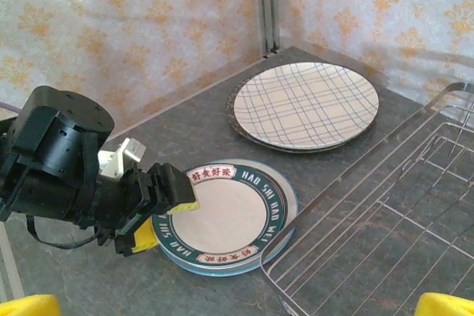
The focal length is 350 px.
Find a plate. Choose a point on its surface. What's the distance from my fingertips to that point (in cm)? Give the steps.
Where the fingertips would meet: at (237, 311), depth ≈ 9.3 cm
Plate: at (306, 106), depth ≈ 63.4 cm
Ahead = object depth - fingertip depth = 63.4 - 9.3 = 54.1 cm
Right of the fingertips ≈ 12.5 cm
Down from the fingertips ≈ -16.4 cm
Total distance = √(ahead² + right² + down²) = √(54.1² + 12.5² + (-16.4)²) = 57.9 cm
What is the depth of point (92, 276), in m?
0.487
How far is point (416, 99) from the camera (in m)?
0.639
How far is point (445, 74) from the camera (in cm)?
57.2
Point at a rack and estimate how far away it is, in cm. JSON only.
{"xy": [422, 216], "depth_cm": 47.6}
